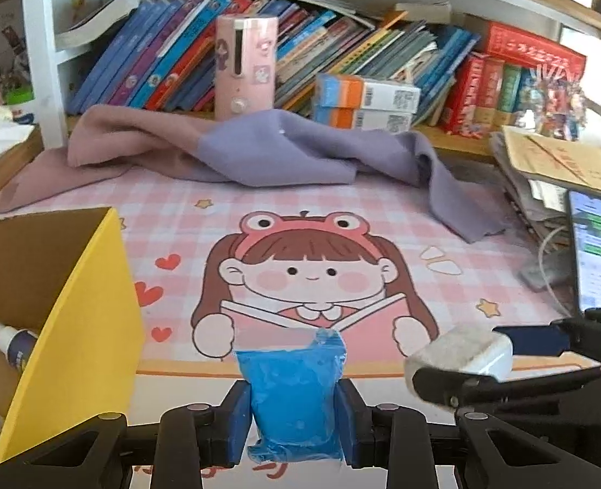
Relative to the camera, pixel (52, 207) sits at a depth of 17.6 in.
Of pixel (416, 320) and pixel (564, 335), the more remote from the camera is pixel (416, 320).
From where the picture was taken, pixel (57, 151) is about 18.5 in away.
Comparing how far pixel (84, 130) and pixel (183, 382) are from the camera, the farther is pixel (84, 130).
